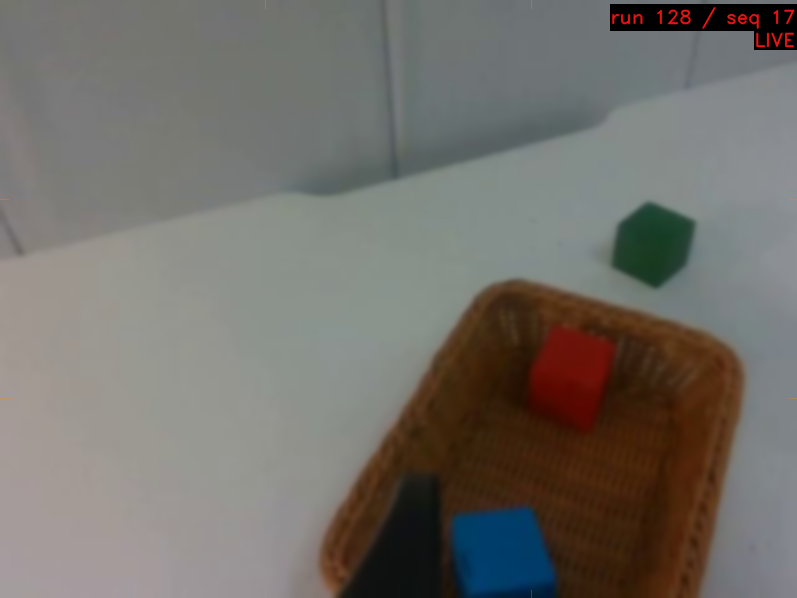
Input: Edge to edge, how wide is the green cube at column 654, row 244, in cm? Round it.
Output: roughly 7 cm
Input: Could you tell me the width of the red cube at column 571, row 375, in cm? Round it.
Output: roughly 5 cm
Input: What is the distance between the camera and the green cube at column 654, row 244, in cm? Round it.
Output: roughly 67 cm
